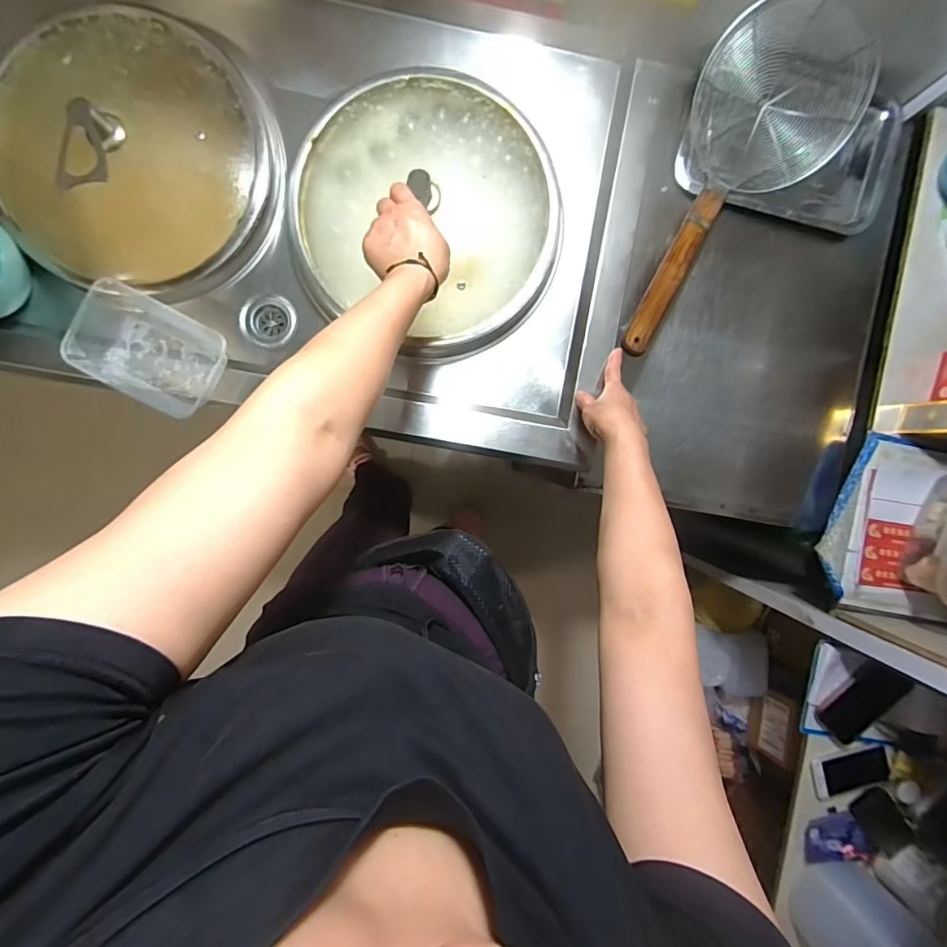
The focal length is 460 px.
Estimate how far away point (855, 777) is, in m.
0.708
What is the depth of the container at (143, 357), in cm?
55.5
